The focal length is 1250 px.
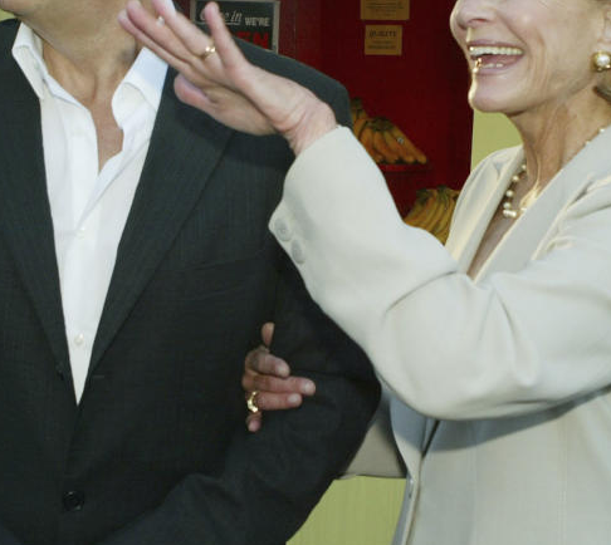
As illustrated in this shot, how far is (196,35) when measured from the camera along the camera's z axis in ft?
4.90

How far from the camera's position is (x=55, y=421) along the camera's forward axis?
72.5 inches

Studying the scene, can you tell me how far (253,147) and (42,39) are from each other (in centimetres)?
42

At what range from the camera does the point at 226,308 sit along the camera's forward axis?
188cm

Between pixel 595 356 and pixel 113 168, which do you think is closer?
pixel 595 356

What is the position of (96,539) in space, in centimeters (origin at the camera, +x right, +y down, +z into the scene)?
(-31, 39, 188)

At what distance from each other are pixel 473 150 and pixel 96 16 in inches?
103

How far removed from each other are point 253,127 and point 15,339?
20.0 inches

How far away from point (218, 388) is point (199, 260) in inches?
8.3

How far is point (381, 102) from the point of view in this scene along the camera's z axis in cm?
588

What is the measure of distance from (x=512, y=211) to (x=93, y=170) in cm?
68

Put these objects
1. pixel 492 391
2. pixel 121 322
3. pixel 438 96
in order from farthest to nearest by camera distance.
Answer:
pixel 438 96 → pixel 121 322 → pixel 492 391

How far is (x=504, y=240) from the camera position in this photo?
1.84 metres

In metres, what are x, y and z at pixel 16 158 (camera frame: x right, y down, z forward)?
(-0.43, -0.17, 1.86)

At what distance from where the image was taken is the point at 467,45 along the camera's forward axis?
193cm

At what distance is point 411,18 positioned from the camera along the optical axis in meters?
5.69

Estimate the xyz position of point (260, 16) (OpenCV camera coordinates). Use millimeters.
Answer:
(-204, -1174, 5676)

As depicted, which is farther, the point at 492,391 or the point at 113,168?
the point at 113,168

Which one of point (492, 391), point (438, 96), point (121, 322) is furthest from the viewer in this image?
point (438, 96)

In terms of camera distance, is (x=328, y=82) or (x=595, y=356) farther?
(x=328, y=82)

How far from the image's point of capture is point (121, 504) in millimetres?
1889

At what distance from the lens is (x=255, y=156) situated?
1.93 m

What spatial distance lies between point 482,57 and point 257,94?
51 cm
